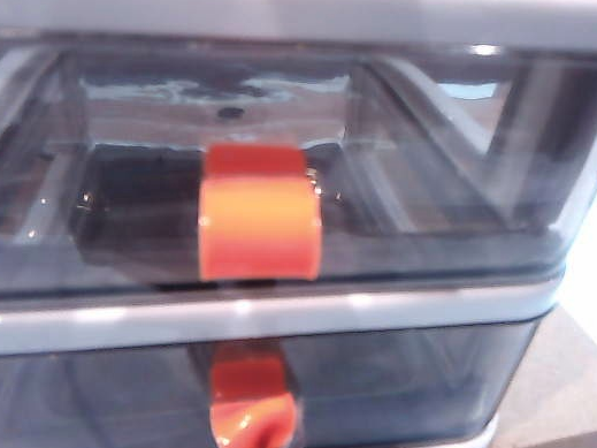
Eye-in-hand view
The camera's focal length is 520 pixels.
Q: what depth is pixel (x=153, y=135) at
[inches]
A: 3.3 inches.
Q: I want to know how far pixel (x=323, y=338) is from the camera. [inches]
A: 4.3 inches.
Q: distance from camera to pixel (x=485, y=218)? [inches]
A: 4.1 inches.
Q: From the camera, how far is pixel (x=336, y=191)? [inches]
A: 3.7 inches.
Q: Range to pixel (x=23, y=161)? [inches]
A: 3.2 inches.
